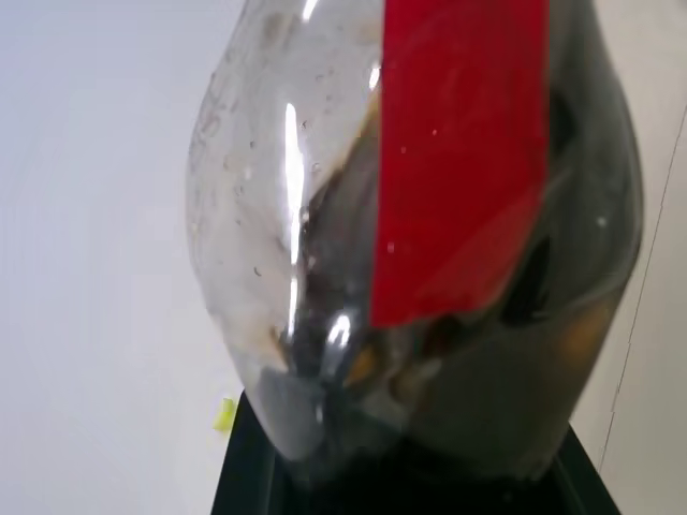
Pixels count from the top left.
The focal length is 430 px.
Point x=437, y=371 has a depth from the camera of 7.0cm.
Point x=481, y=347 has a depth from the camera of 7.8cm.
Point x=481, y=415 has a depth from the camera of 7.0cm.
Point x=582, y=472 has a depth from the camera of 7.8cm.
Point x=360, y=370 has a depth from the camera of 6.6cm.
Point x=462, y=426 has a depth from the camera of 6.8cm.
